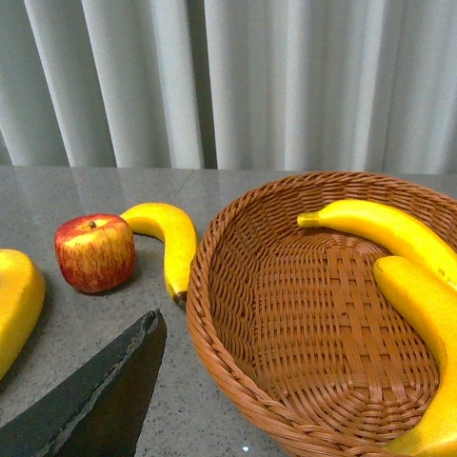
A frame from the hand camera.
Question: For a vector drawn from the yellow banana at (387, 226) to the apple in image coordinates, does its horizontal component point left or right? Format: JSON
Answer: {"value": "left"}

Question: Splitting the picture with one vertical line so the yellow banana and the apple land on different sides, which side gets the apple: right or left? Format: JSON
Answer: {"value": "left"}

